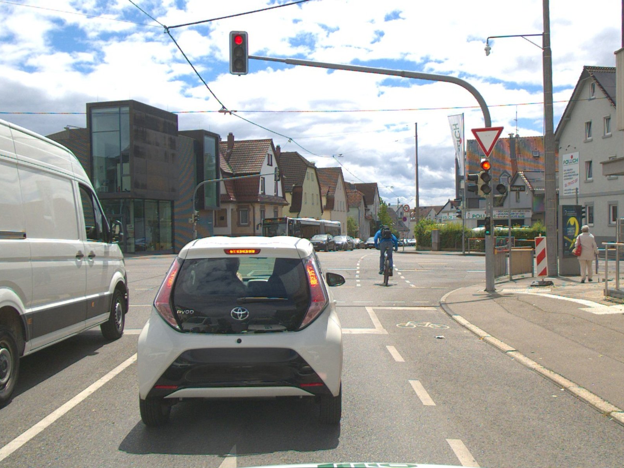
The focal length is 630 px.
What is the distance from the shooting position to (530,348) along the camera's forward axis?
27.2 feet

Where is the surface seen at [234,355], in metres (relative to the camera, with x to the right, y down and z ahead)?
(-0.60, 0.91, 4.95)

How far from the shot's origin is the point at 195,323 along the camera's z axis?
4802 millimetres

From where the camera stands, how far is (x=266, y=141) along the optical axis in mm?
65797

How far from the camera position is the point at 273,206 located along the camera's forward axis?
6668 cm

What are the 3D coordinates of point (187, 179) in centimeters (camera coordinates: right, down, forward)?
(-976, -410, 4989)

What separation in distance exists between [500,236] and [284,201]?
31.9 metres

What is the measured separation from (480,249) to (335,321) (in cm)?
4113

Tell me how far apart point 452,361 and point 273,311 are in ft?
12.2

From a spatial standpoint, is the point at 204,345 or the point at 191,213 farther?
the point at 191,213

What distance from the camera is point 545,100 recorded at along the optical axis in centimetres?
2302

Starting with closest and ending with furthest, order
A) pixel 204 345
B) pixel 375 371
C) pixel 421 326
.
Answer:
pixel 204 345, pixel 375 371, pixel 421 326

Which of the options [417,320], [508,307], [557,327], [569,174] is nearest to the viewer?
[557,327]

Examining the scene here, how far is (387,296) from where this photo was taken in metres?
15.4

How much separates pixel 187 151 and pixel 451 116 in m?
22.2

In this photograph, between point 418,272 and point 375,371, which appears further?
point 418,272

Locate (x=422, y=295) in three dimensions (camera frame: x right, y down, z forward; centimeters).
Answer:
(279, 149, 1586)

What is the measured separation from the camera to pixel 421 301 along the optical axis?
14.3m

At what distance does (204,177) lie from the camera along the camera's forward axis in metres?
52.0

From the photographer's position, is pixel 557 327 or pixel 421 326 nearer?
pixel 557 327

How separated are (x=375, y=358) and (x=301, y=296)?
3.24 metres

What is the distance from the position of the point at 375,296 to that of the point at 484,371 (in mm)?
8279

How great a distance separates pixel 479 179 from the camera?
7887 centimetres
